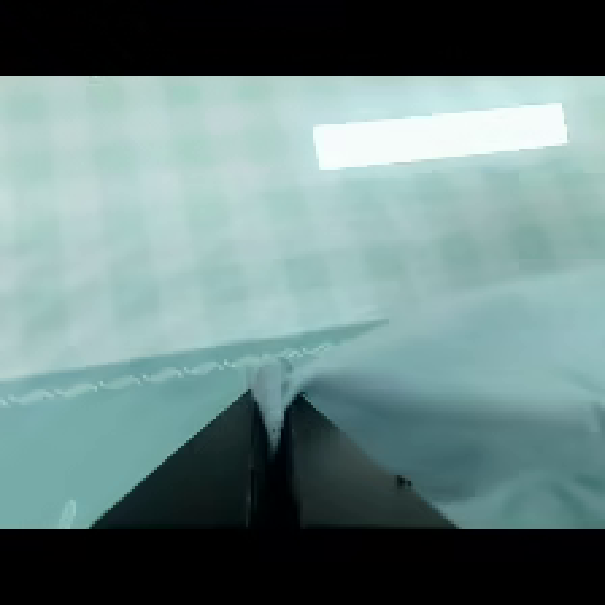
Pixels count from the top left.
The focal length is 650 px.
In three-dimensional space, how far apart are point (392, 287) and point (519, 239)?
approximately 5.8 inches
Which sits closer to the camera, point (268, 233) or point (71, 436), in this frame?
point (71, 436)
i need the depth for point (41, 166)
approximately 24.1 inches
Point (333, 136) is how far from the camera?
approximately 26.4 inches
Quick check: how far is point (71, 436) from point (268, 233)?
approximately 9.8 inches
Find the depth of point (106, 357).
approximately 20.9 inches
